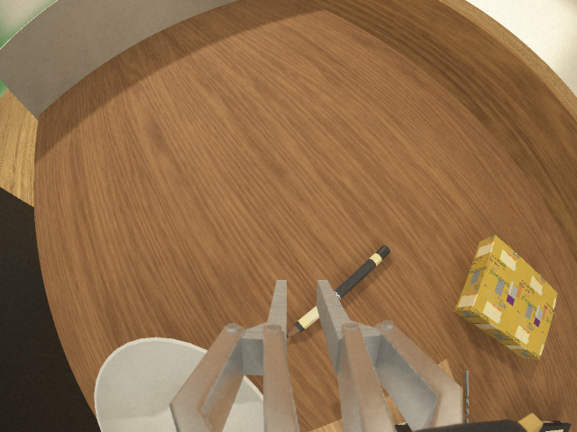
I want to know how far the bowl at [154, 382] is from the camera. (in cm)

About 18.8cm.

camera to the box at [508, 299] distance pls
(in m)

About 0.189m.

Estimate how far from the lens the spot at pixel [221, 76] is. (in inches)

About 13.5in.

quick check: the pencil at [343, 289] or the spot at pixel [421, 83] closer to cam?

The pencil at [343, 289].

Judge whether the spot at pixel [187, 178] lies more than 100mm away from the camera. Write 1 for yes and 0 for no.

1

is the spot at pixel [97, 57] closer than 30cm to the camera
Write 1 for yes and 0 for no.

0

